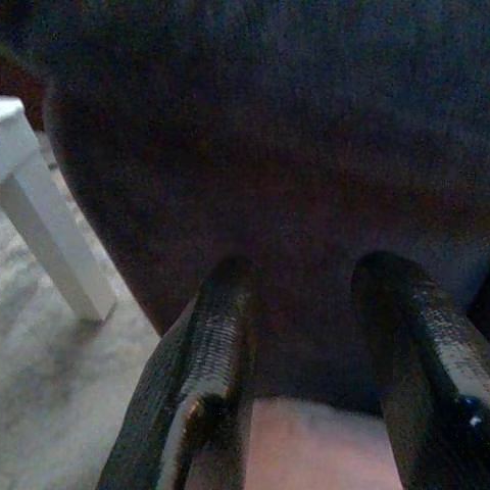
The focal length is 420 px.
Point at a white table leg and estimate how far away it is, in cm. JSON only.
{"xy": [30, 198], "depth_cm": 48.3}
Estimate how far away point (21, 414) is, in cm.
57.6
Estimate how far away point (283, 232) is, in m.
0.19
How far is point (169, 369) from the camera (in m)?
0.06
